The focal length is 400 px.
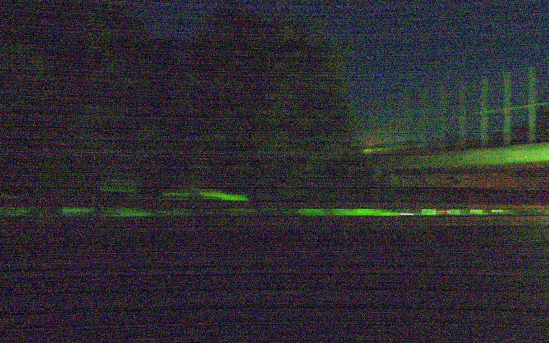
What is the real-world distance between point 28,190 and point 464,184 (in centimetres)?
4406

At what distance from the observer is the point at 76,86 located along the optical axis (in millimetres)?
25505

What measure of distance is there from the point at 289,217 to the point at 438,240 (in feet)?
16.2

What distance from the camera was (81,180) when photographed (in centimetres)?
2702

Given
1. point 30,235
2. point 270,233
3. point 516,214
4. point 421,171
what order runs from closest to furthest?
point 30,235 < point 270,233 < point 516,214 < point 421,171

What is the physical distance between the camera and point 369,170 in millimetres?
45707

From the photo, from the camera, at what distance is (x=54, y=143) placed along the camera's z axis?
85.8 feet

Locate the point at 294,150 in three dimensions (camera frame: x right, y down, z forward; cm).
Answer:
(137, -133, 2596)

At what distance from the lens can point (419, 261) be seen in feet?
26.0

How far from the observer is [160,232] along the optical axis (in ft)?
32.5

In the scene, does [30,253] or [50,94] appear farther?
[50,94]

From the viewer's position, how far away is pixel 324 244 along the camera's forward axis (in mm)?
10420

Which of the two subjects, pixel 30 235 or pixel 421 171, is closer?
pixel 30 235

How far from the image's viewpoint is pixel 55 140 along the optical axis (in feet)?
85.2

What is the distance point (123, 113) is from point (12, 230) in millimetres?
16313

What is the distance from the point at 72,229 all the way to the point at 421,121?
3635cm

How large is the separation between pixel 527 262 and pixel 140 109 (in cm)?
2334

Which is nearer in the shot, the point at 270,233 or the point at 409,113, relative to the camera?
the point at 270,233

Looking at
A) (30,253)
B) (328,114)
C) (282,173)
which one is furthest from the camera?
(282,173)

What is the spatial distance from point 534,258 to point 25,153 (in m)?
27.6

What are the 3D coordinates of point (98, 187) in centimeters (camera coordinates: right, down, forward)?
(-1140, 106, 2741)

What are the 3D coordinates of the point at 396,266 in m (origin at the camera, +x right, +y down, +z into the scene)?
(2.40, 1.80, 7.53)

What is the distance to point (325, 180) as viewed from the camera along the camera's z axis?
34388 millimetres
